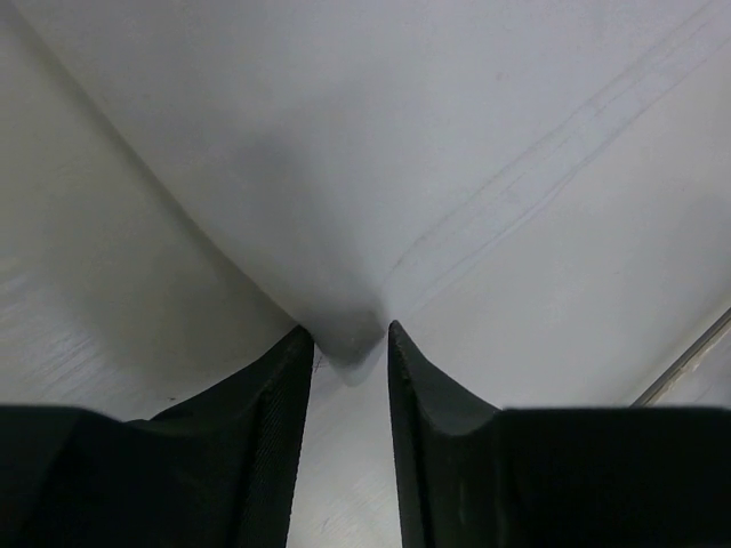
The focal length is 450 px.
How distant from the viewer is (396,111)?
12.8cm

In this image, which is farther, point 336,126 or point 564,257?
point 564,257

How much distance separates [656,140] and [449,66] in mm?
139

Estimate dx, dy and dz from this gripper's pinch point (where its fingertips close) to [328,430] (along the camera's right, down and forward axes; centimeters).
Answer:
(-0.9, 4.4, 2.7)

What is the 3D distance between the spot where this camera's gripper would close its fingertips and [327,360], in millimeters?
15

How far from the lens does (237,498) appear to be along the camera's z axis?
0.062 meters

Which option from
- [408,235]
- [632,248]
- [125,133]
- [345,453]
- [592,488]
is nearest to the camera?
[592,488]

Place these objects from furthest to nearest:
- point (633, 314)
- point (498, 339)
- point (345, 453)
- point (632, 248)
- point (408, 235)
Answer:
point (633, 314) → point (632, 248) → point (498, 339) → point (345, 453) → point (408, 235)

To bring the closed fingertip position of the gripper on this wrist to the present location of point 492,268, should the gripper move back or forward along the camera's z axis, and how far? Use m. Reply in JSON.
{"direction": "forward", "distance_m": 0.037}

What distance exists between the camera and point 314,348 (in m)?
0.147

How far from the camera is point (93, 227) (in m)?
0.102

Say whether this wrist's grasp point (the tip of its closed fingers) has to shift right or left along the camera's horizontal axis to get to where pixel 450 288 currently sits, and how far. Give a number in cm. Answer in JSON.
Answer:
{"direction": "right", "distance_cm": 3.9}

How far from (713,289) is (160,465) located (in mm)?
423

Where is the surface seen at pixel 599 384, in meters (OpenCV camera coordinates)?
(0.161, 0.073, 0.306)

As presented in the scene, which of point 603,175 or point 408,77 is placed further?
point 603,175

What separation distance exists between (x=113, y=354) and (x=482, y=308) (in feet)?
0.461

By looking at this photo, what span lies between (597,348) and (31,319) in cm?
28.7

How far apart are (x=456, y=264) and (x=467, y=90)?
2.43 inches

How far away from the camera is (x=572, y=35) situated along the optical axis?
0.502 feet

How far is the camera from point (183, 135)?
10.1 centimetres

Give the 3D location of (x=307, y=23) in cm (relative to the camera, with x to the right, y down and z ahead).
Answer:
(-1.4, -6.1, 10.7)

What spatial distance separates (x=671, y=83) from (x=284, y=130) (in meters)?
0.186

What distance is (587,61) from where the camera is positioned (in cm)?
16.3

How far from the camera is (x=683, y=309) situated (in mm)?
333

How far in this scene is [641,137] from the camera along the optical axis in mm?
204

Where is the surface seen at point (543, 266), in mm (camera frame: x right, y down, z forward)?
(82, -5, 207)

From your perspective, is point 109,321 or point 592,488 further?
point 109,321
